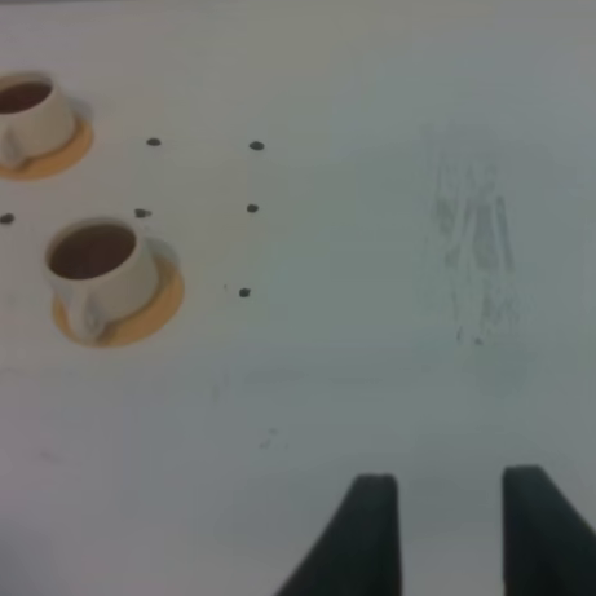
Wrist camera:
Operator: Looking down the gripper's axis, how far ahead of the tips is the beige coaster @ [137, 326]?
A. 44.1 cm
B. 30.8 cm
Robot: B
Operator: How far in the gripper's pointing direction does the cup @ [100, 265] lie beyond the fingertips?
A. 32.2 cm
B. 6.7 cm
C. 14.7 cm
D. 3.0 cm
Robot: A
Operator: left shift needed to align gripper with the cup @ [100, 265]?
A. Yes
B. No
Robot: A
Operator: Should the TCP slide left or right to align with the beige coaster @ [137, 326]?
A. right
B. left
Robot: B
